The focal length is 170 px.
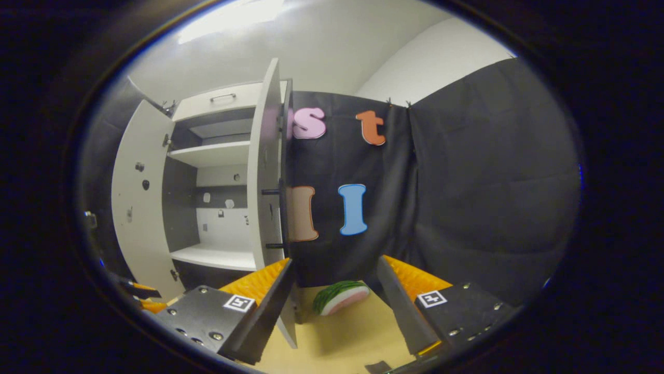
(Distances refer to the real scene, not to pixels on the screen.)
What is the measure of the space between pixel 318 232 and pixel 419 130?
1018mm

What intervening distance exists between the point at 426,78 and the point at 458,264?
5.028 feet

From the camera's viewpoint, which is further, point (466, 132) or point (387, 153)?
point (387, 153)

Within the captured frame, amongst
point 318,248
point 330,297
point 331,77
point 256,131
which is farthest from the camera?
point 331,77

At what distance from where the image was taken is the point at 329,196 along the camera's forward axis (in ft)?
2.88

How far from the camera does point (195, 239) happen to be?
1.951 ft

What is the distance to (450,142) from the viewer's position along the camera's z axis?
29.98 inches

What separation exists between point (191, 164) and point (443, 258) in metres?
1.44

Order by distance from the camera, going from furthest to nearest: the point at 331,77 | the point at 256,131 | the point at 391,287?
the point at 331,77 > the point at 256,131 > the point at 391,287

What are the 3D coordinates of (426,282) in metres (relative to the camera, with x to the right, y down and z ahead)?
(0.065, 0.071, 0.085)

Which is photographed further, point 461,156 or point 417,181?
point 417,181

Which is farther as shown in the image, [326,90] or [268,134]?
[326,90]

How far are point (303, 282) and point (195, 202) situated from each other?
2.542 feet

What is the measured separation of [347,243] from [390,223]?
0.29m

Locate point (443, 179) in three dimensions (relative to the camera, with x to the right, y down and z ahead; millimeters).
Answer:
(641, -75, 814)

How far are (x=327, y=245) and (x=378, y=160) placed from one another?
64.4cm

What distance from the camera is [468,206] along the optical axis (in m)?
0.65

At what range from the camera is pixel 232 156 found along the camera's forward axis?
0.57m

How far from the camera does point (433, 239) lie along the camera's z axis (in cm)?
82.0

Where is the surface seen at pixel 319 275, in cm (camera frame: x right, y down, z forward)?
(-7.5, 54.7, 84.3)

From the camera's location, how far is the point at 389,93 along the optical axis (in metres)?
1.41

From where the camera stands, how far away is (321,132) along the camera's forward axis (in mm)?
887

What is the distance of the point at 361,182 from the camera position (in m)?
0.93
